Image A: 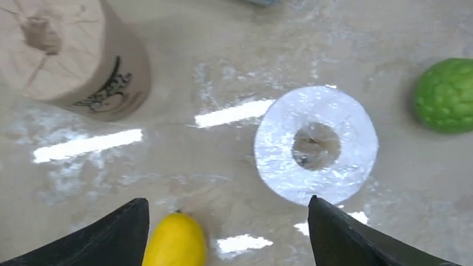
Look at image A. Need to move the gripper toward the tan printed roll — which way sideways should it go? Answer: Left
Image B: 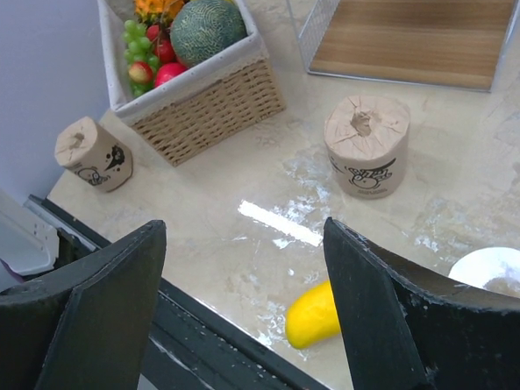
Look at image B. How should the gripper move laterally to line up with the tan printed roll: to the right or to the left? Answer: Right
